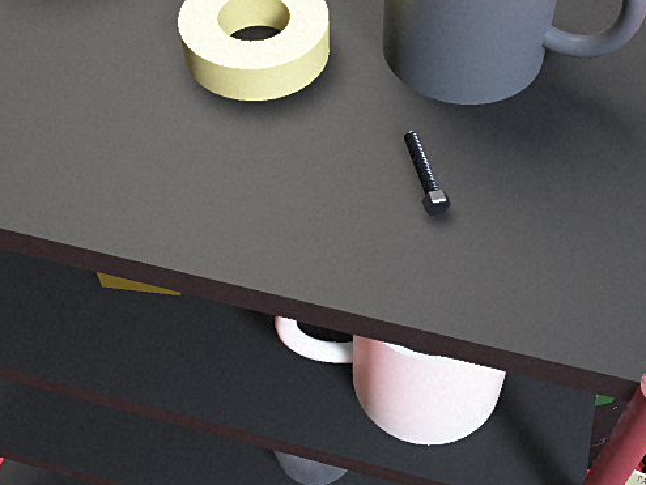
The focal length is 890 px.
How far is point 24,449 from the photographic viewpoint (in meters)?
0.59

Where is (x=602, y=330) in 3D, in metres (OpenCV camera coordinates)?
(0.101, 0.032, 0.318)

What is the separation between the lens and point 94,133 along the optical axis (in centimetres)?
37.8

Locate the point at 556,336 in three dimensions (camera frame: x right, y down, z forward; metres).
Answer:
(0.084, 0.034, 0.317)

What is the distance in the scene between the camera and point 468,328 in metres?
0.32

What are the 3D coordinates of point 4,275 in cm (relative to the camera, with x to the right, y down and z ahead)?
(-17.3, 1.7, 50.3)

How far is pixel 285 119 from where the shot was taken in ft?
1.25

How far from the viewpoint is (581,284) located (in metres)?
0.33

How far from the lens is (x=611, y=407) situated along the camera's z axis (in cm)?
74.6

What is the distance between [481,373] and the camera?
387 mm

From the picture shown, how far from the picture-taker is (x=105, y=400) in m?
0.47

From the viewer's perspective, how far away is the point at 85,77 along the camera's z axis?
39.7 centimetres
